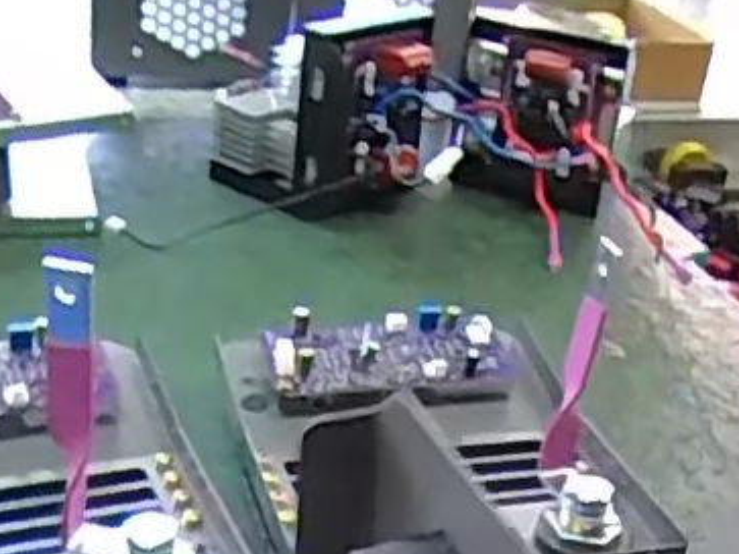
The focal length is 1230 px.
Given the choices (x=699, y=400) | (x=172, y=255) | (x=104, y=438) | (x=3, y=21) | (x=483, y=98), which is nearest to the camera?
(x=104, y=438)

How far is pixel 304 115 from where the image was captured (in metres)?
0.73

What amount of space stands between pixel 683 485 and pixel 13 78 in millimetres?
950

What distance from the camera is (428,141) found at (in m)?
0.77

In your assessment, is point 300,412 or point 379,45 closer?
point 300,412

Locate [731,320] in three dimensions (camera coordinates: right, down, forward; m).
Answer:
(0.212, 0.025, 0.703)

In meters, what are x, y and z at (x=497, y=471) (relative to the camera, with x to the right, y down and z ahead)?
(0.056, 0.084, 0.527)

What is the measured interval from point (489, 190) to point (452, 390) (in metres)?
0.29

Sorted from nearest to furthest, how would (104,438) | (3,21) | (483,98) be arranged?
(104,438), (483,98), (3,21)

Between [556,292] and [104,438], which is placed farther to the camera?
[556,292]

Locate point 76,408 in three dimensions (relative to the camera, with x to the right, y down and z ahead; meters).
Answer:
(-0.095, 0.043, 0.407)

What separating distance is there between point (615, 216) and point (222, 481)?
0.36m

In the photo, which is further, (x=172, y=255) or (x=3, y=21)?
(x=3, y=21)

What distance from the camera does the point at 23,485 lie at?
0.49 m

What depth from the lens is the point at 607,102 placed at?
80.9cm

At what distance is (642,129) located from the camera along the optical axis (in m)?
1.02

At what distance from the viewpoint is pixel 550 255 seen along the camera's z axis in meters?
0.74

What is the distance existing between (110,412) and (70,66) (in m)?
0.83

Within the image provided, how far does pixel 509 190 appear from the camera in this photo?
32.30 inches

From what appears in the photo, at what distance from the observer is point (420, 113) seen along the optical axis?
0.76m

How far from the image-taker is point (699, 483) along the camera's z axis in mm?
548

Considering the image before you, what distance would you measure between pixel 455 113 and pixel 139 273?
0.23 m

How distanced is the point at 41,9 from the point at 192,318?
705 millimetres
